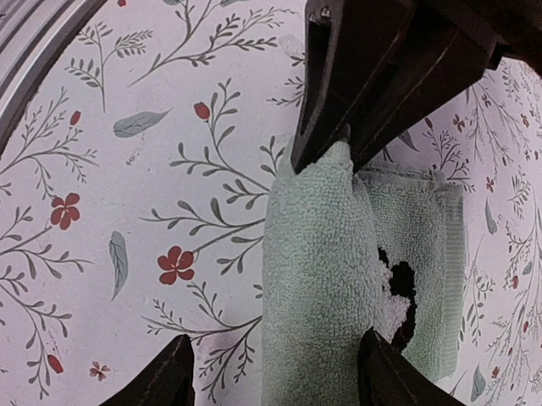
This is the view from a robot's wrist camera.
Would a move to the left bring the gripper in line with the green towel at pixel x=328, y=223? no
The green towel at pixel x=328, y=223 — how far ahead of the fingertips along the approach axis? ~2.3 cm
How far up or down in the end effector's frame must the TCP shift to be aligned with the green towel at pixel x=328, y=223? up: 3.8 cm
